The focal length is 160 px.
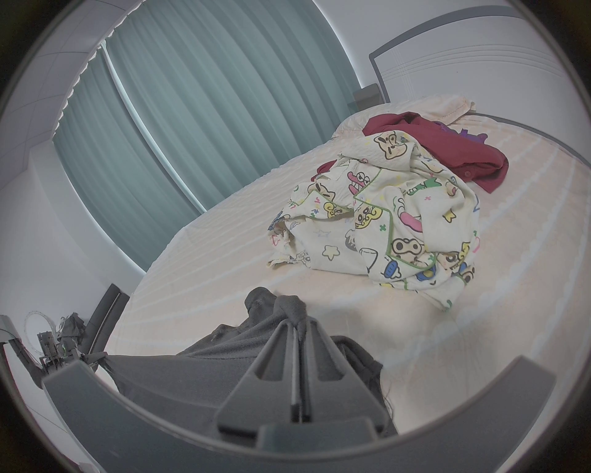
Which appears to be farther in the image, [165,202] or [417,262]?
[165,202]

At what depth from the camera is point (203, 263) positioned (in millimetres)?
448

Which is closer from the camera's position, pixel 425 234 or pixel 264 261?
pixel 425 234

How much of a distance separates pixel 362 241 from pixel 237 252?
12.26 inches

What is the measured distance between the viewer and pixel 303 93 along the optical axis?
1019mm

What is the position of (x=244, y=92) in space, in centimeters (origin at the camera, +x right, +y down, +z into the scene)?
(-39.3, -111.7, 94.2)

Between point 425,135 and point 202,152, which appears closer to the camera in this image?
point 425,135

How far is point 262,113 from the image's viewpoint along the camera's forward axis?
1059 millimetres

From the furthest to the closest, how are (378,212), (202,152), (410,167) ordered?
1. (202,152)
2. (410,167)
3. (378,212)

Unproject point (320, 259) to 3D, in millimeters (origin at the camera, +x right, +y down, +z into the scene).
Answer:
(33, 28, 202)

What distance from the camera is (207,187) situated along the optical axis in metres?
1.33

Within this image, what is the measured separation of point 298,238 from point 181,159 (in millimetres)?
1533

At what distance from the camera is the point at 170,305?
14.39 inches

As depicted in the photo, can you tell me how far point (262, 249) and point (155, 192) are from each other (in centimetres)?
170.2

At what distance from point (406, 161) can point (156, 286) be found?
88.6 centimetres

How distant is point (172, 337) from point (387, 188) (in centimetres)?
47.8

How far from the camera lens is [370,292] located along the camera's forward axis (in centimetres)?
16.5

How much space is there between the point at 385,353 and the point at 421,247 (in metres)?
0.11

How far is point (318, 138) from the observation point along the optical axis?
123.3cm

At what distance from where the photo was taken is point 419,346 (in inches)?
4.03

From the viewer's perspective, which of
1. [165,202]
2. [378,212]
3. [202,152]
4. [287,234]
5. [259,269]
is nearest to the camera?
[378,212]

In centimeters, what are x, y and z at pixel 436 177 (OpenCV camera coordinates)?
(18.7, -7.8, 16.0)

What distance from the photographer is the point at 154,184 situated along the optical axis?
1217 mm
